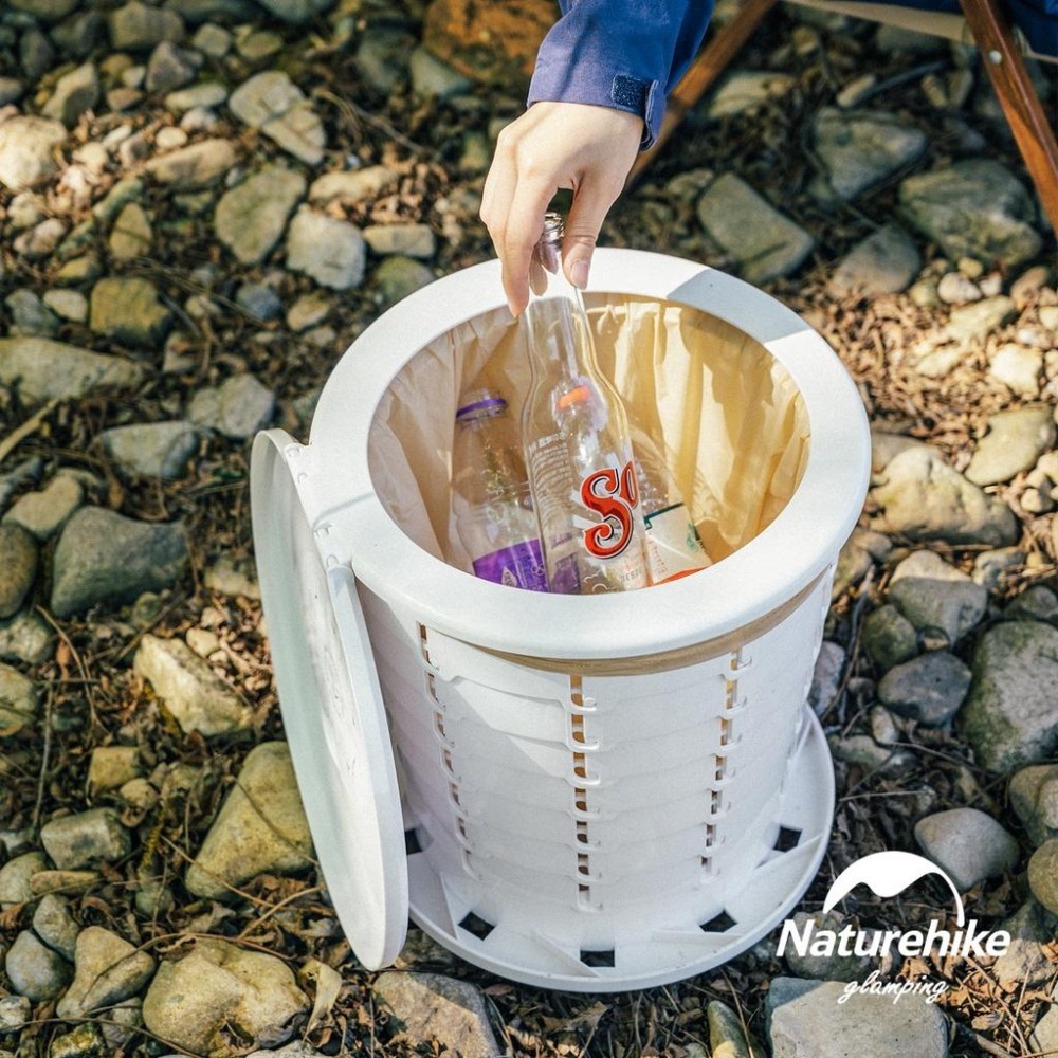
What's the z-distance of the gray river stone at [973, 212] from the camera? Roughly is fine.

About 149 centimeters.

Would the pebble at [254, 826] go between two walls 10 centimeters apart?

Yes.

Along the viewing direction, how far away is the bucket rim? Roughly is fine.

About 91 centimeters.

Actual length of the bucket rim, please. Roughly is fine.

About 30 centimeters.

